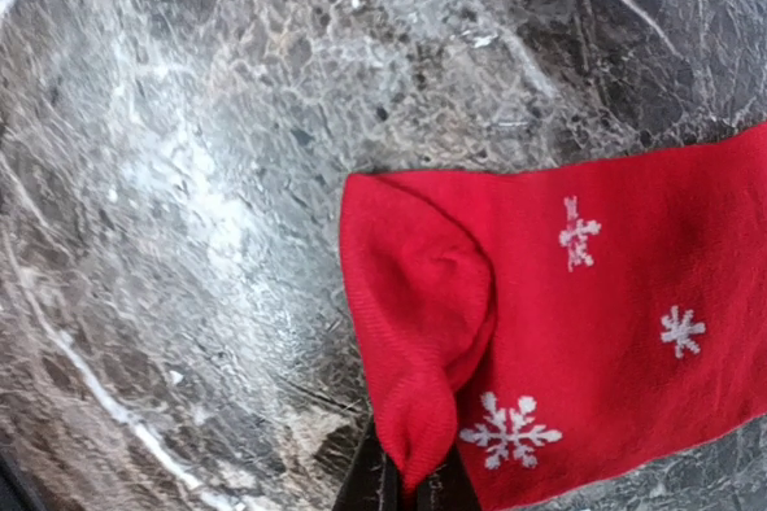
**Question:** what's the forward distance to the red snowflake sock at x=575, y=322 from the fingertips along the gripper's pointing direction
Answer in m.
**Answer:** ~0.007 m

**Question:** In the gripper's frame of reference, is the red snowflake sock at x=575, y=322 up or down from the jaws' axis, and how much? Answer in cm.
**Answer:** up by 3.4 cm

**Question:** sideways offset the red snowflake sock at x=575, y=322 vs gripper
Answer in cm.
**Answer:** right by 3.5 cm

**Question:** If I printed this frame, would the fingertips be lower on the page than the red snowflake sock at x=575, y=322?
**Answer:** yes

